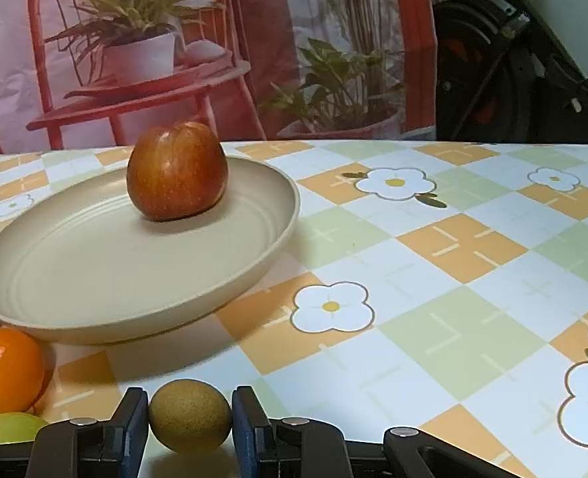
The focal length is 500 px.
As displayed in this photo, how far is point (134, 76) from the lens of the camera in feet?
2.939

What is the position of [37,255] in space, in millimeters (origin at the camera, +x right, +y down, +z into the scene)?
(-166, 9, 294)

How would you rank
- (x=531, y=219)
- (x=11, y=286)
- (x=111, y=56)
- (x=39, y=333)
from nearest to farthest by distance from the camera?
(x=39, y=333), (x=11, y=286), (x=531, y=219), (x=111, y=56)

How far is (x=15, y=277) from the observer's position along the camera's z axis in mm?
271

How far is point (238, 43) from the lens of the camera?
966 millimetres

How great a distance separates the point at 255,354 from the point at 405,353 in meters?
0.065

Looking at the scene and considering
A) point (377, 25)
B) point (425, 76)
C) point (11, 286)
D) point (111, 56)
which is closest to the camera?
point (11, 286)

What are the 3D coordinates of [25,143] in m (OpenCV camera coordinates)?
(-0.502, -0.195, 0.843)

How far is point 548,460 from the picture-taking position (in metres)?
0.147

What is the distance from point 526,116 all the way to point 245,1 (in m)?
0.705

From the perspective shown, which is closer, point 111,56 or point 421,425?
point 421,425

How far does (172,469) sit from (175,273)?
12.7 centimetres

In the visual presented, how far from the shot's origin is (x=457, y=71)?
4.000 ft

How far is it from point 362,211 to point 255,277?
0.109 metres

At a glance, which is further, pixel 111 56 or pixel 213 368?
pixel 111 56

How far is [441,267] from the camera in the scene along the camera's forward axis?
25.4 cm

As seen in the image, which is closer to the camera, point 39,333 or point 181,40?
point 39,333

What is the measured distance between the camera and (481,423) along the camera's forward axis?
16.6 centimetres

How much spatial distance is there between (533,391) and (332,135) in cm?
102.6

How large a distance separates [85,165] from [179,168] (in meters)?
0.221

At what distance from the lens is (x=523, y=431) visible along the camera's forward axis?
160 mm

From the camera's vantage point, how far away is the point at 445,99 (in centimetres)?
129.2

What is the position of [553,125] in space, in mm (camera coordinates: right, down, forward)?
(628, -274, 1053)
